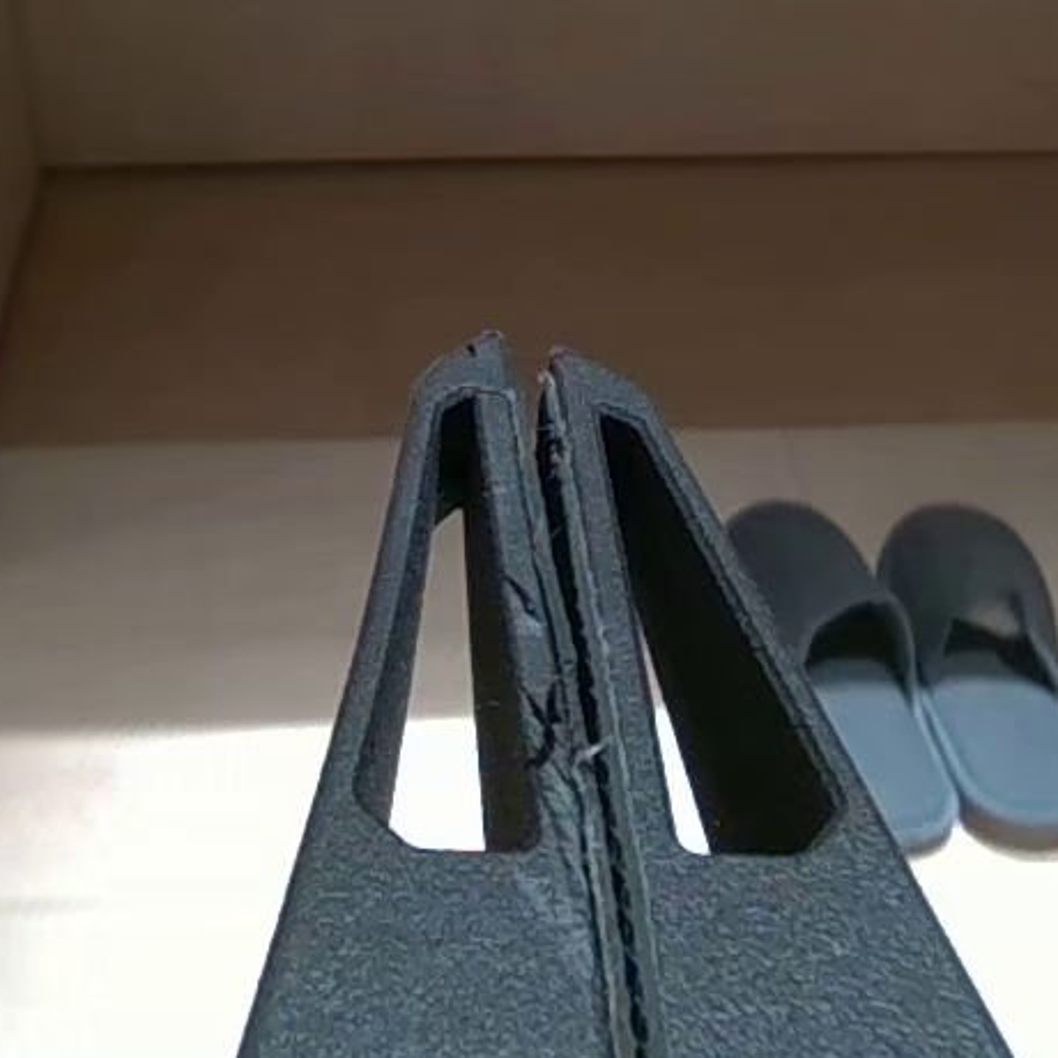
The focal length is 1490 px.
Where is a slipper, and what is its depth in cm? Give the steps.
Position in the image: (840, 629)
Edges: (771, 502), (954, 824)
Size in the image = √((954 − 771)² + (824 − 502)²) = 370 px
Actual size ≈ 24.5 cm
Distance from the camera = focal length × actual size / size in the image = 1490 × 24.5 / 370 = 98.7 cm
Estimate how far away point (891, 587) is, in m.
0.984
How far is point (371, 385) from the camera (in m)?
1.164
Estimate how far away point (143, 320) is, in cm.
122.4
